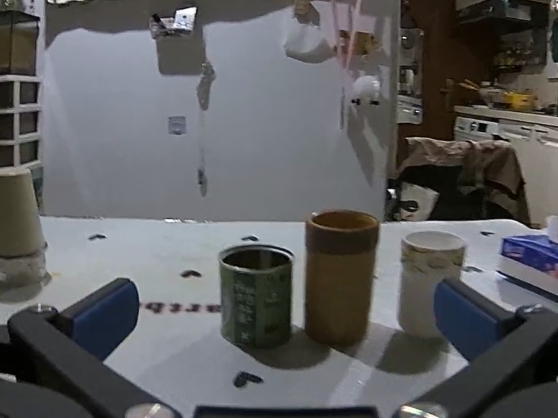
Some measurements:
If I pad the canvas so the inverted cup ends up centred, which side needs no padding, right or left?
right

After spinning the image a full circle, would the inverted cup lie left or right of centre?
left

